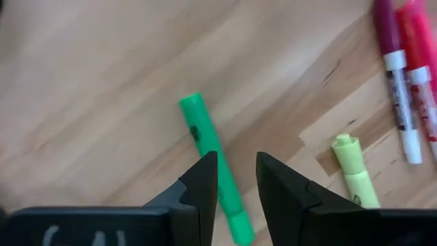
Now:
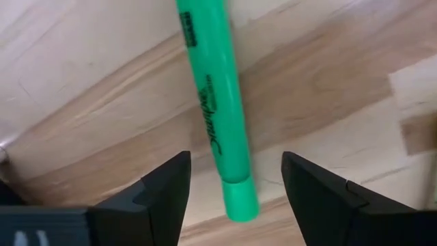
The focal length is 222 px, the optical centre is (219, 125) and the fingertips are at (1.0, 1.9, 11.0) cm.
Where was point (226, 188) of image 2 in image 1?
[230, 222]
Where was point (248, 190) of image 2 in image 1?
[244, 221]
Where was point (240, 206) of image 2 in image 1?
[241, 233]
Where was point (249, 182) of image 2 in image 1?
[243, 214]
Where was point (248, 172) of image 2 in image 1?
[241, 207]
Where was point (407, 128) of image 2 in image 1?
[320, 160]
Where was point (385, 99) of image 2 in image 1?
[302, 147]
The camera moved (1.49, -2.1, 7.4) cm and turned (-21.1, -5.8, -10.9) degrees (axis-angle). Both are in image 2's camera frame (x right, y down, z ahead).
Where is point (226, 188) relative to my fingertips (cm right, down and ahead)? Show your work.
Same point in image 1: (230, 222)
Lens distortion: small
Without the rotation = (230, 222) rotated by (21.1, 5.8, 10.9) degrees = (241, 138)
Parallax in y = 138 - 188 = -50 px
Pixels from centre = 138 - 125 = 13 px
Depth = (focal length × move down - pixels from centre × move ahead) / parallax = (222 × (-2.1) - 13 × 7.4) / (-50) = (-466.2 - 96.2) / (-50) = -562.4 / (-50) = 11.2 cm
Right of the camera = (x - centre x) × depth / focal length = (226 - 219) × 11.2 / 222 = 0.4 cm
Down from the camera = (y - centre y) × depth / focal length = (188 - 125) × 11.2 / 222 = 3.2 cm
From the fingertips = (right, down, depth) - fingertips = (0.4, 3.2, 11.2) - (1.0, 1.9, 11.0) = (-0.6, 1.3, 0.2) cm
Between the fingers? maybe
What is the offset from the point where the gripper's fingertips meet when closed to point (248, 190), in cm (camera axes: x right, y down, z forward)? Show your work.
Same point in image 1: (244, 221)
Lens distortion: small
Without the rotation = (244, 221) rotated by (21.1, 5.8, 10.9) degrees = (254, 140)
Parallax in y = 140 - 190 = -50 px
Pixels from centre = 140 - 125 = 15 px
Depth = (focal length × move down - pixels from centre × move ahead) / parallax = (222 × (-2.1) - 15 × 7.4) / (-50) = (-466.2 - 111) / (-50) = -577.2 / (-50) = 11.5 cm
Right of the camera = (x - centre x) × depth / focal length = (248 - 219) × 11.5 / 222 = 1.5 cm
Down from the camera = (y - centre y) × depth / focal length = (190 - 125) × 11.5 / 222 = 3.4 cm
From the fingertips = (right, down, depth) - fingertips = (1.5, 3.4, 11.5) - (1.0, 1.9, 11.0) = (0.5, 1.5, 0.5) cm
Between the fingers? maybe
